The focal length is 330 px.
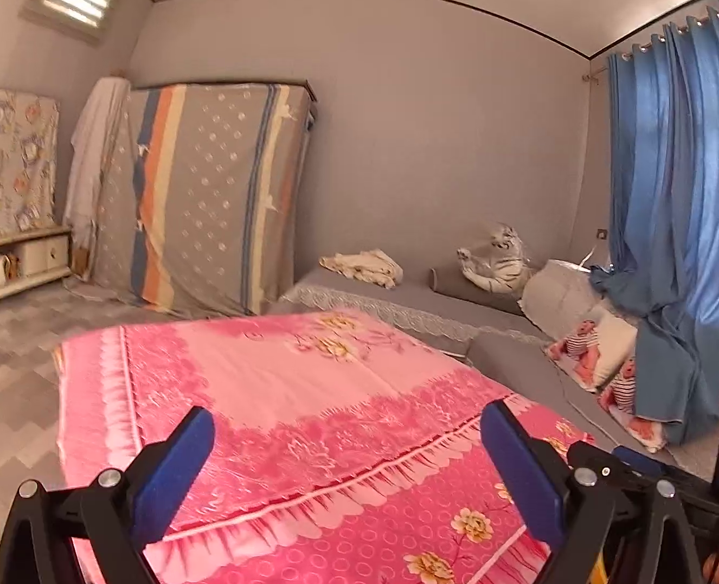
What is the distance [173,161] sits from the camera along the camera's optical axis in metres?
1.93

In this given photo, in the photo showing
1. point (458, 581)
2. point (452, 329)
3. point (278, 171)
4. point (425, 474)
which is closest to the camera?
point (458, 581)

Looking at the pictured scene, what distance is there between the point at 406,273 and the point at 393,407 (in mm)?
2075

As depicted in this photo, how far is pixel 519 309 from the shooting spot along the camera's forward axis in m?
2.25

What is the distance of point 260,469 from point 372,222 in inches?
90.24

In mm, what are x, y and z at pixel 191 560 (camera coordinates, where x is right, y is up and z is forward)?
(-137, -218, 180)

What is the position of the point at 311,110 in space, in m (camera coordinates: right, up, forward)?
(-0.334, 1.318, 2.149)

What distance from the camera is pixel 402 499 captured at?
0.31m

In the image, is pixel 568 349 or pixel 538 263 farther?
pixel 538 263

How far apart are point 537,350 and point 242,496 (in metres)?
1.55

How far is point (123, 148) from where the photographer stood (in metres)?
1.91

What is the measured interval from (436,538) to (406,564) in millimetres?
52

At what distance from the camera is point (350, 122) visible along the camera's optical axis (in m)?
2.33

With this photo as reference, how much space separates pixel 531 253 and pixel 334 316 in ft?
7.20

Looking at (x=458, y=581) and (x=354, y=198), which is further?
(x=354, y=198)

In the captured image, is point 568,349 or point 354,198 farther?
point 354,198

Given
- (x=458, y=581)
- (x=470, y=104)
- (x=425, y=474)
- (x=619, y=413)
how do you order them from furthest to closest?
1. (x=470, y=104)
2. (x=619, y=413)
3. (x=425, y=474)
4. (x=458, y=581)

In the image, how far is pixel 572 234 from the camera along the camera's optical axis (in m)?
2.41

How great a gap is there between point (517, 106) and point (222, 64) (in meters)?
2.51

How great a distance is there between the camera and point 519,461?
0.08 meters

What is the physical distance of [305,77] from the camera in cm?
226.0

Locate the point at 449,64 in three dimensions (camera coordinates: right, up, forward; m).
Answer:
(0.739, 1.856, 2.186)

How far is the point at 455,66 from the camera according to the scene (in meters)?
2.19
